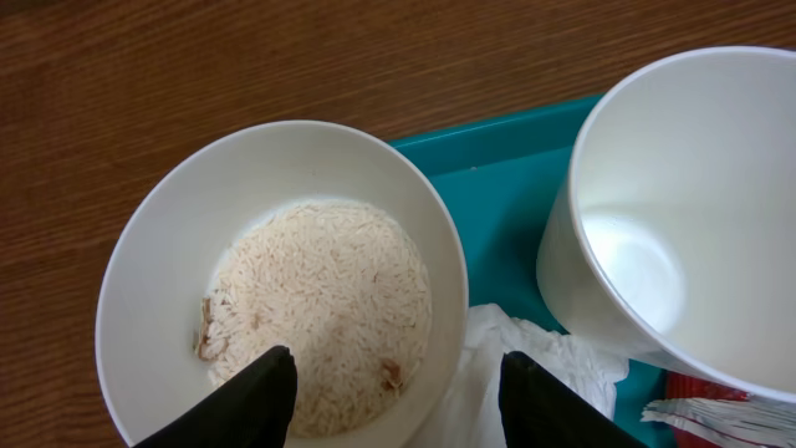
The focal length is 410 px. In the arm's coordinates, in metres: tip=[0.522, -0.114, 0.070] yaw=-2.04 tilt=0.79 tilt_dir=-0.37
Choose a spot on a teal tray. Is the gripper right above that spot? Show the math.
Teal tray: at (493, 162)
Where the gripper would land: (409, 366)
Offset right in the image ≈ 0.036 m
Offset up in the image ≈ 0.088 m
Image right, in the arm's axes = (cos(yaw), sin(yaw)) = (cos(-2.04), sin(-2.04)) = (-0.452, -0.892)
Image up, in the arm's axes = (-sin(yaw), cos(yaw)) = (0.892, -0.452)
Move = offset right × image right + offset up × image up = 0.036 × (-0.452, -0.892) + 0.088 × (0.892, -0.452) = (0.062, -0.072) m
Goal = tip + move = (0.522, -0.114) + (0.062, -0.072) = (0.584, -0.186) m
Length of the move = √(0.062² + (-0.072)²) = 0.095 m
Lined up (within 0.02 m)? 0.095 ≥ 0.02, so no
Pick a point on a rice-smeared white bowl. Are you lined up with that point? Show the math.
Rice-smeared white bowl: at (282, 162)
Where the gripper would land: (409, 366)
Offset right in the image ≈ -0.047 m
Offset up in the image ≈ 0.073 m
Image right, in the arm's axes = (cos(yaw), sin(yaw)) = (cos(-2.04), sin(-2.04)) = (-0.452, -0.892)
Image up, in the arm's axes = (-sin(yaw), cos(yaw)) = (0.892, -0.452)
Move = offset right × image right + offset up × image up = -0.047 × (-0.452, -0.892) + 0.073 × (0.892, -0.452) = (0.086, 0.009) m
Goal = tip + move = (0.522, -0.114) + (0.086, 0.009) = (0.608, -0.105) m
Length of the move = √(0.086² + 0.009²) = 0.086 m
Lined up (within 0.02 m)? 0.086 ≥ 0.02, so no
